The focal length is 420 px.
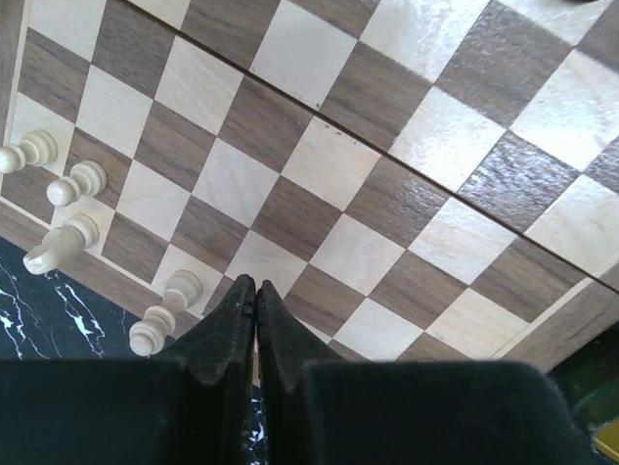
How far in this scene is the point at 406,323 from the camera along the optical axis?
0.198 meters

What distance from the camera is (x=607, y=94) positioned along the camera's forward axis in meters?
0.149

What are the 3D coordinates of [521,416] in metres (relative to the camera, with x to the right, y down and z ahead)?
(0.015, 0.013, 0.033)

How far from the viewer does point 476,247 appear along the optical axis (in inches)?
6.97

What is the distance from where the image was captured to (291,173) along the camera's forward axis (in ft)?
0.574

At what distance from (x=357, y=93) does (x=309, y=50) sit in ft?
0.076

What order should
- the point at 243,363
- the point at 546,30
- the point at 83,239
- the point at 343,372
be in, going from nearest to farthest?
the point at 343,372
the point at 243,363
the point at 546,30
the point at 83,239

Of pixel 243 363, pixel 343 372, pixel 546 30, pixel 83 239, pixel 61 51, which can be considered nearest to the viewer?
pixel 343 372

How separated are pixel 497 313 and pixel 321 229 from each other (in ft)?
0.272

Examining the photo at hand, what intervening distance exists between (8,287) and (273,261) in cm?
20.2

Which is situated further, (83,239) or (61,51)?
(83,239)

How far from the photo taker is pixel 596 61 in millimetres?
145

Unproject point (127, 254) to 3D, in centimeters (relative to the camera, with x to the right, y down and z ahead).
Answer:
(-9.2, 1.1, 20.6)

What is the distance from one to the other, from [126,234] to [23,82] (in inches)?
3.20

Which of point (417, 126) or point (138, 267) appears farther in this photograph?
point (138, 267)

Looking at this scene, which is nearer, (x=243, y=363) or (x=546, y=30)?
(x=243, y=363)

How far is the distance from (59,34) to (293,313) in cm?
15.9

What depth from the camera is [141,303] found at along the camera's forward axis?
21.9 cm

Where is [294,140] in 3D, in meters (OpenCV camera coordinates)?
(-0.006, -0.036, 0.169)

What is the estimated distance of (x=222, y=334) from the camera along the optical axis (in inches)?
3.53

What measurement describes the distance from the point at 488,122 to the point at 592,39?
0.036 m

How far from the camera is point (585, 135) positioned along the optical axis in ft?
0.507

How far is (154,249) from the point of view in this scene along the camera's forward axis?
0.202 m
